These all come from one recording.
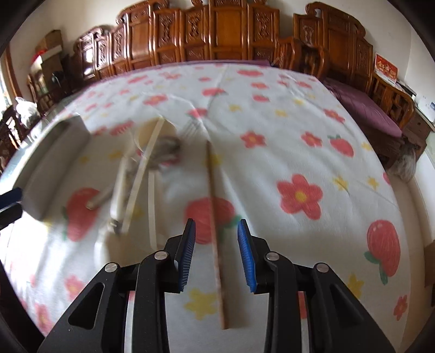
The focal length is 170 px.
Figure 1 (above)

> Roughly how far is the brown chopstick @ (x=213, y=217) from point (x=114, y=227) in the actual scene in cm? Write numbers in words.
Nine centimetres.
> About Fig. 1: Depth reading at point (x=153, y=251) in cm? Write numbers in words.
Thirteen centimetres.
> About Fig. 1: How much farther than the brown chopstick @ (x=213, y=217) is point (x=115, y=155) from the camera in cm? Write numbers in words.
Six centimetres.
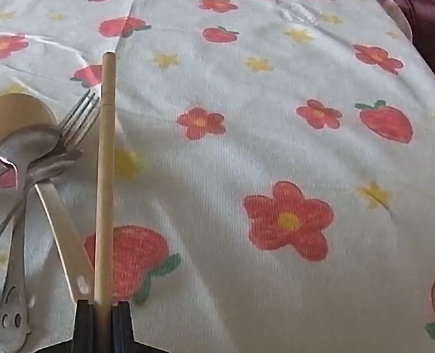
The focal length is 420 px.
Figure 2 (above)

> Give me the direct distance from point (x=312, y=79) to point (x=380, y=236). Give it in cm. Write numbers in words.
Sixteen centimetres.
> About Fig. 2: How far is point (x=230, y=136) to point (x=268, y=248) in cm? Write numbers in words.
Nine centimetres.
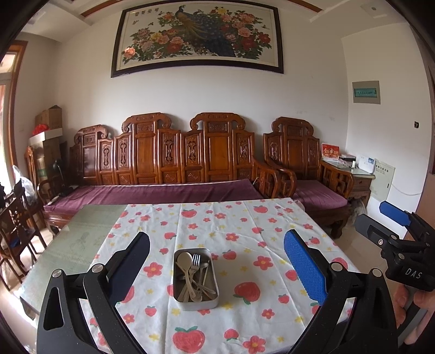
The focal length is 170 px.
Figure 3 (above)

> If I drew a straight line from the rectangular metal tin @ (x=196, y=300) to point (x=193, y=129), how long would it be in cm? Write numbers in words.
One hundred forty centimetres.
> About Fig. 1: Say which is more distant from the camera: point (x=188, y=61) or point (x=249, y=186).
Point (x=188, y=61).
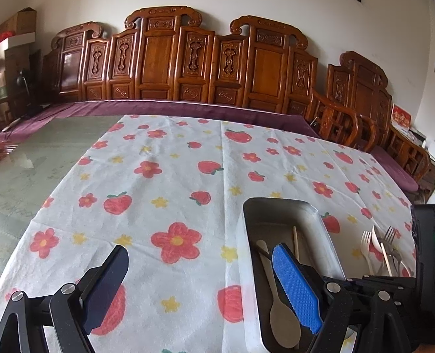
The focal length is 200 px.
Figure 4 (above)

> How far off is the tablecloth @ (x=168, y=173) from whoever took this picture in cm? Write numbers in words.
Thirty-nine centimetres.
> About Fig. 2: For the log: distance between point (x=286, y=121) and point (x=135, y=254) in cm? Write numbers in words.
Fifteen centimetres.
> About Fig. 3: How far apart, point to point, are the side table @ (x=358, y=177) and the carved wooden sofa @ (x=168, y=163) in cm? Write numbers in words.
One hundred ninety centimetres.
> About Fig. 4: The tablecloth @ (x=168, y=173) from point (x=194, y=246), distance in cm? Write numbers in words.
Eighteen centimetres.
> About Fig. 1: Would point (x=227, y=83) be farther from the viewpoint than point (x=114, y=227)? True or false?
True.
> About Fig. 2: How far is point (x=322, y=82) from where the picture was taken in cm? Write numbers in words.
Thirty-five centimetres.
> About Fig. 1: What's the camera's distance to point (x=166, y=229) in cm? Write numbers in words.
Fifteen centimetres.
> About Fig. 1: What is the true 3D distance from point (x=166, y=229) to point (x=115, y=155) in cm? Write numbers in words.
Fifteen centimetres.
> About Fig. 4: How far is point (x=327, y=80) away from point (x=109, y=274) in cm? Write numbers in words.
One hundred fifty-five centimetres.
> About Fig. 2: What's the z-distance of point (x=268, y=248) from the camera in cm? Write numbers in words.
Twenty-three centimetres.
